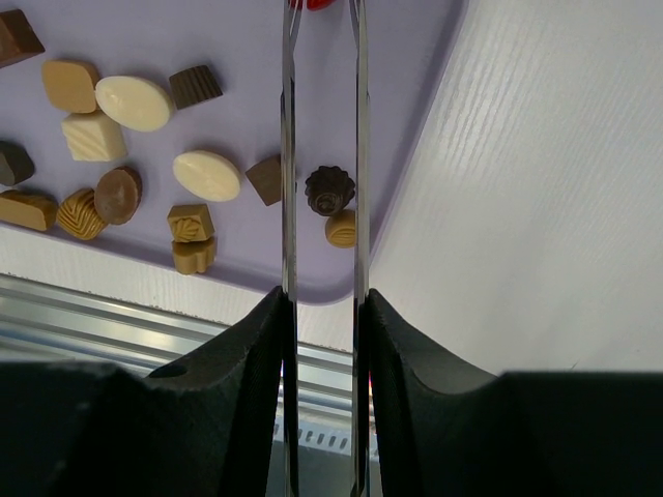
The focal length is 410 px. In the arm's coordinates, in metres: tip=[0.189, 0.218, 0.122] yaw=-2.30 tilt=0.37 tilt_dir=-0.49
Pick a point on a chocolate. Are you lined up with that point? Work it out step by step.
Chocolate: at (329, 186)
Where the gripper would land: (344, 199)
Error right in the image ~ -0.008 m
Error up in the image ~ 0.006 m
Image right, in the arm's axes = (cos(yaw), sin(yaw)) = (cos(-2.30), sin(-2.30)) = (-0.666, -0.746)
Image up, in the arm's axes = (-sin(yaw), cos(yaw)) = (0.746, -0.666)
Move = error right * image right + error up * image up = -0.008 * (-0.666, -0.746) + 0.006 * (0.746, -0.666) = (0.010, 0.002) m
Target = tip + move = (0.189, 0.218) + (0.010, 0.002) = (0.199, 0.220) m
Distance to move = sqrt(0.010**2 + 0.002**2) = 0.010 m
Lined up (within 0.02 m)? 0.010 < 0.02, so yes
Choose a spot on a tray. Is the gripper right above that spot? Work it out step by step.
Tray: at (148, 38)
Where the gripper would land: (344, 199)
Error right in the image ~ -0.102 m
Error up in the image ~ 0.081 m
Image right, in the arm's axes = (cos(yaw), sin(yaw)) = (cos(-2.30), sin(-2.30)) = (-0.666, -0.746)
Image up, in the arm's axes = (-sin(yaw), cos(yaw)) = (0.746, -0.666)
Move = error right * image right + error up * image up = -0.102 * (-0.666, -0.746) + 0.081 * (0.746, -0.666) = (0.128, 0.022) m
Target = tip + move = (0.189, 0.218) + (0.128, 0.022) = (0.317, 0.240) m
Distance to move = sqrt(0.128**2 + 0.022**2) = 0.130 m
Lined up (within 0.02 m)? 0.130 >= 0.02, so no
